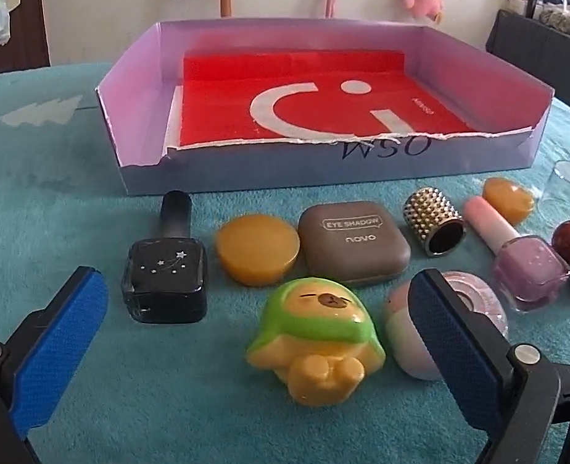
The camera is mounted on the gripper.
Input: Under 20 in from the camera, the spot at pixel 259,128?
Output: Yes
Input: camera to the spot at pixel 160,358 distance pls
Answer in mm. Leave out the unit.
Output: 139
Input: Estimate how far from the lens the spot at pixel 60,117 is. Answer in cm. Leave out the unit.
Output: 29.7
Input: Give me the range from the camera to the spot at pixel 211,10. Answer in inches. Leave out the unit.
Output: 44.5
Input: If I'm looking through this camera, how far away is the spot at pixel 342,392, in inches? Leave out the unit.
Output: 4.4
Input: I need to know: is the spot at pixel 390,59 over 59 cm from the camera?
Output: No
